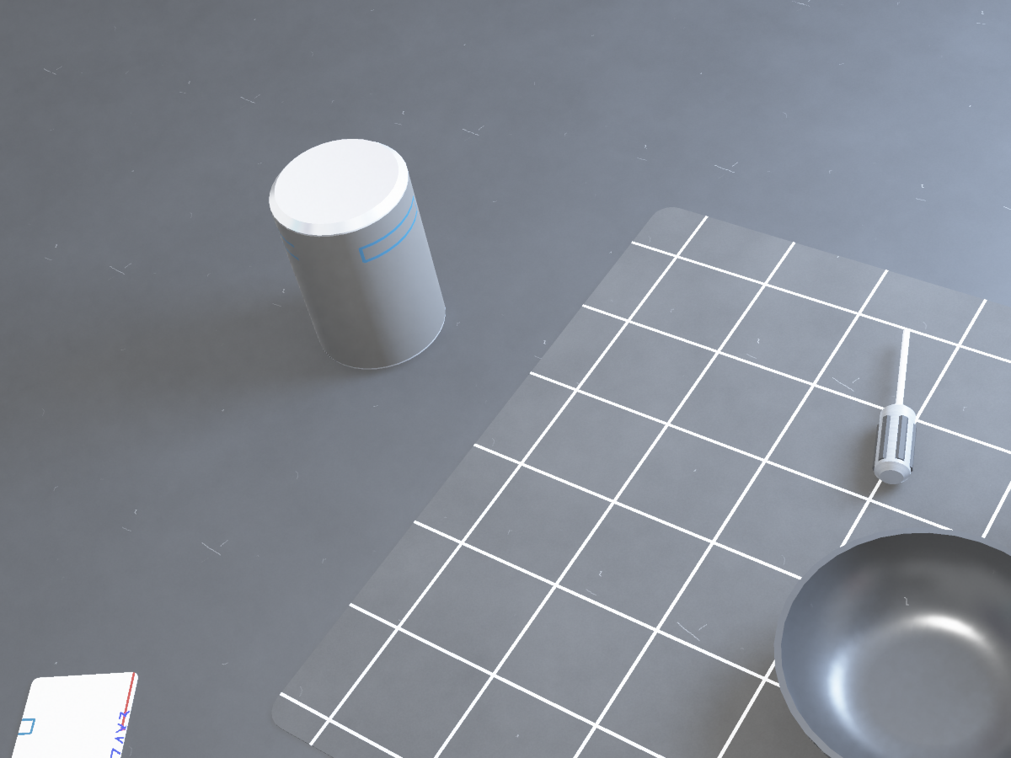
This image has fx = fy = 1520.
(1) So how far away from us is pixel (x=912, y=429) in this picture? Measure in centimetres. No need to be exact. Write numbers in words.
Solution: seventy-four centimetres
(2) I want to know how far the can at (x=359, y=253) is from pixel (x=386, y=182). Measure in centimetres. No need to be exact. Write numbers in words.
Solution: four centimetres
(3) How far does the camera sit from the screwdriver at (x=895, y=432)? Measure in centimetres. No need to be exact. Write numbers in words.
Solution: seventy-four centimetres
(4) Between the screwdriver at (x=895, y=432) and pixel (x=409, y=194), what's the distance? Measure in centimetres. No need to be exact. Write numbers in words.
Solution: twenty-seven centimetres
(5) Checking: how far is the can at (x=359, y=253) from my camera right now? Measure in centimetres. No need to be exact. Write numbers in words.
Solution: seventy-eight centimetres
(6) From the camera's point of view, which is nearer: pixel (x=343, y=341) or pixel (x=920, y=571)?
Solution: pixel (x=920, y=571)
